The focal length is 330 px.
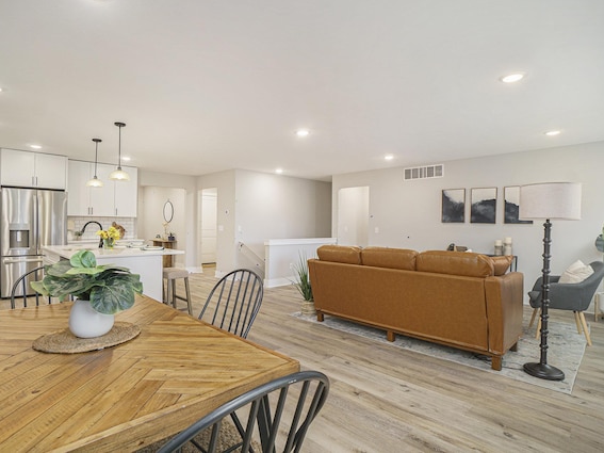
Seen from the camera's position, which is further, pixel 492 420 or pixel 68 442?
pixel 492 420

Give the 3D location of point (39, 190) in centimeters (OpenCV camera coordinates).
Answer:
(-462, -64, 560)

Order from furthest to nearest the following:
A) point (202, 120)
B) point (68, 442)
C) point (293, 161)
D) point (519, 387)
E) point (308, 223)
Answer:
point (308, 223)
point (293, 161)
point (202, 120)
point (519, 387)
point (68, 442)

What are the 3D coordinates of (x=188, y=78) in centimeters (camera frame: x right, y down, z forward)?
(-98, -127, 278)

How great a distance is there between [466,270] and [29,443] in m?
3.09

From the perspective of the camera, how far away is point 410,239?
270 inches

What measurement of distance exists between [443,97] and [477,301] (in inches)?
76.2

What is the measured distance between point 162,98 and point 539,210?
3.54 meters

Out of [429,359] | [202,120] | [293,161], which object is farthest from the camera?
[293,161]

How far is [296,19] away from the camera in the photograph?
202cm

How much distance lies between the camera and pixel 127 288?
1.26 meters

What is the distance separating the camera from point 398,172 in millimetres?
7012

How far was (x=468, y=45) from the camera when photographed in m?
2.32

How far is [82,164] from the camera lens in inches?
247

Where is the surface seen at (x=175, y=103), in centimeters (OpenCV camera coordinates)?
(-132, -127, 335)

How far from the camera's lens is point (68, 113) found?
11.8ft

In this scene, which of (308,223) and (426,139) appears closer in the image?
(426,139)

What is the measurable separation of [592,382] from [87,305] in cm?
365

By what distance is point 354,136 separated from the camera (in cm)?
468

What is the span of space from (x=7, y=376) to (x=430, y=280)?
304 centimetres

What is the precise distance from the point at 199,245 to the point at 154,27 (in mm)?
6731

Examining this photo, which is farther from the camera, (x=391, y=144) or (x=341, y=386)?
(x=391, y=144)

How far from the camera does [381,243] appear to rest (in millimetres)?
7277
